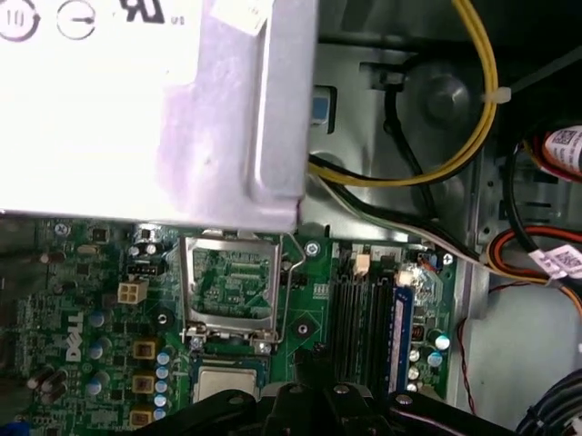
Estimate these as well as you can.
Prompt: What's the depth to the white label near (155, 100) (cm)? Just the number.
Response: 5.0

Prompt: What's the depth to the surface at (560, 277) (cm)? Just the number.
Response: 12.9

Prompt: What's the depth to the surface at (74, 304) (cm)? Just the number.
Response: 19.2

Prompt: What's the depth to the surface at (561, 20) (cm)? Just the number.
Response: 15.7

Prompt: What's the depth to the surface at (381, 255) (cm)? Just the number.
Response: 19.4

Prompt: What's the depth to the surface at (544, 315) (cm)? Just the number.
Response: 21.0

